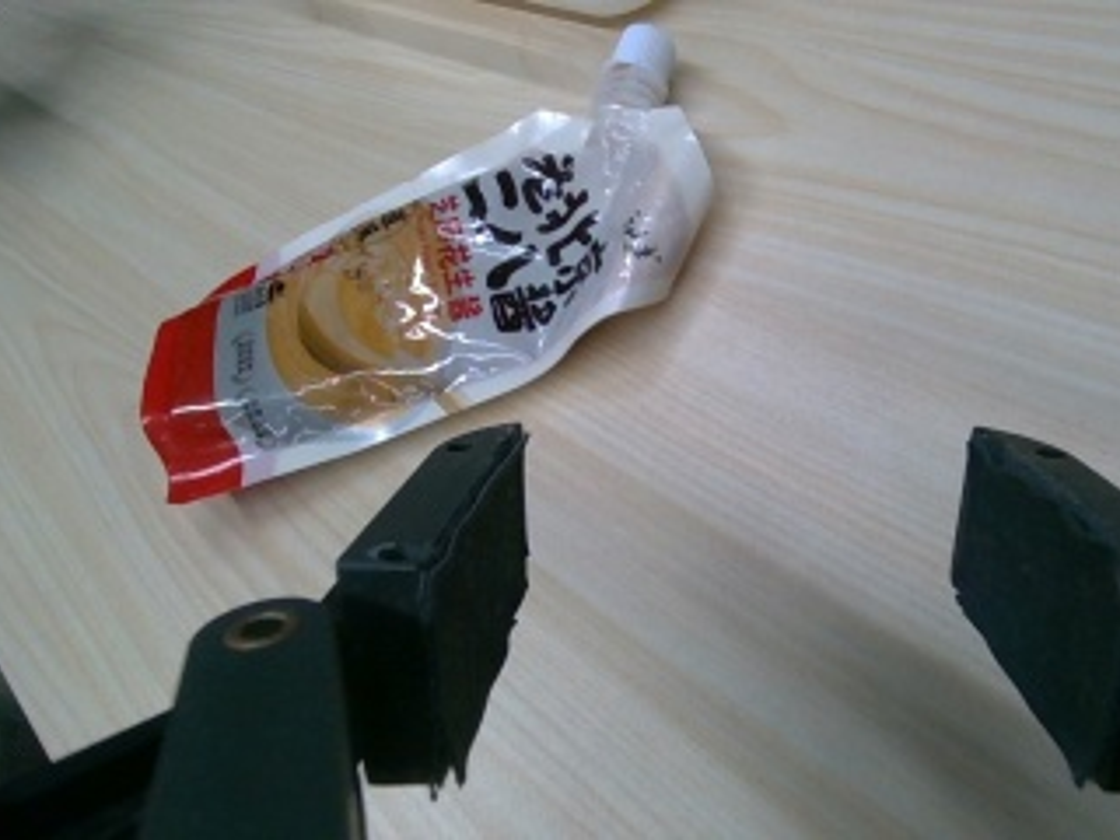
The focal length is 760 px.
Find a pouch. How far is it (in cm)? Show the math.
Pixel: (418, 295)
Opposite edges: (165, 466), (695, 131)
Span in pixels = sqrt((695 - 165)**2 + (466 - 131)**2) = 627 px
Actual span ~ 16.0 cm
Distance = focal length * actual span / span in pixels = 760 * 16.0 / 627 = 19.4 cm
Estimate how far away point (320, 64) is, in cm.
31.1
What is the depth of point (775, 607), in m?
0.146
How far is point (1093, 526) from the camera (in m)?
0.073
